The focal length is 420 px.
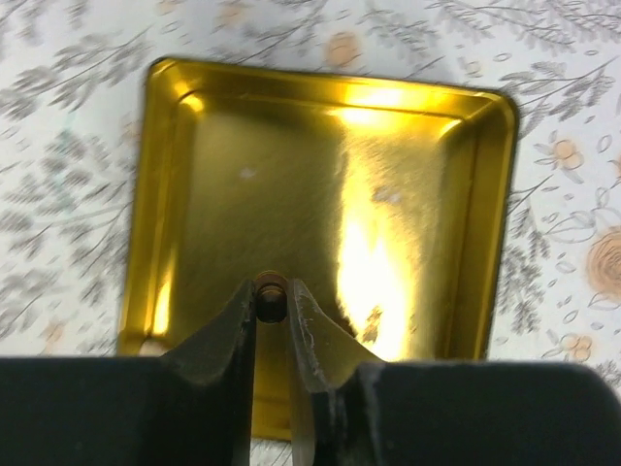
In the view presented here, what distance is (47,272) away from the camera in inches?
9.40

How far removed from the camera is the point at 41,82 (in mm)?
237

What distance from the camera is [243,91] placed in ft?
0.738

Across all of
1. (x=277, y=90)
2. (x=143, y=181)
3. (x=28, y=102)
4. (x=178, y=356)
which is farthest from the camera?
(x=28, y=102)

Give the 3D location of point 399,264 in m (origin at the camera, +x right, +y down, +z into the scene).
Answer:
(0.049, 0.018, 0.239)

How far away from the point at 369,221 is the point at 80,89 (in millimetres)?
186

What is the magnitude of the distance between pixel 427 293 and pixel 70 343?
212 millimetres

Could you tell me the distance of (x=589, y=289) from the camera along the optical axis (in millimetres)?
244

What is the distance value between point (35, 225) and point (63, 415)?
25.6 centimetres

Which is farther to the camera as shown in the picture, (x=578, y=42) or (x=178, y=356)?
(x=578, y=42)

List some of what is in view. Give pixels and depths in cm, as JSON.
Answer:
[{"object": "gold tin", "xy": [327, 83], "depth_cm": 19.7}, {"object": "table", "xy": [6, 145], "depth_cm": 23.7}]

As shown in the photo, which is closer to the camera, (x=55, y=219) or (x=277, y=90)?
(x=277, y=90)

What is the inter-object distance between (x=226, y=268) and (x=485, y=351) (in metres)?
0.138

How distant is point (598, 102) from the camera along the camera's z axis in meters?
0.243

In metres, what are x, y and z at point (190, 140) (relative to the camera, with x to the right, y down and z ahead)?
(-0.069, -0.053, 0.234)

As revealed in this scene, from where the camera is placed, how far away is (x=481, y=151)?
226 mm

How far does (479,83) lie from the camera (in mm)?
242

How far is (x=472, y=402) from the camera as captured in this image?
3.2 centimetres
